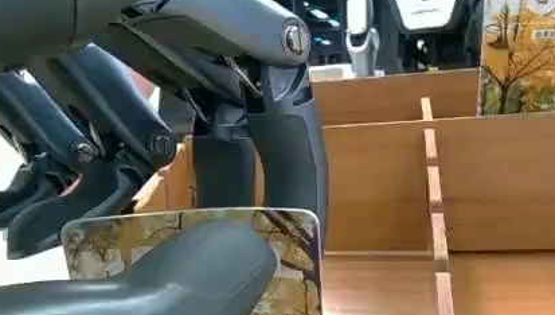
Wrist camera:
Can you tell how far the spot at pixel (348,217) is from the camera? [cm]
Roughly 22.6 cm

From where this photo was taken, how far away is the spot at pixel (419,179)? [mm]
Roughly 218 mm

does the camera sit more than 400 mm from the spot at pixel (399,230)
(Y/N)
N

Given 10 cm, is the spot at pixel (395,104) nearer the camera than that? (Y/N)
N

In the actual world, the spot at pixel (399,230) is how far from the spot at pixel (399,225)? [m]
Roughly 0.002 m

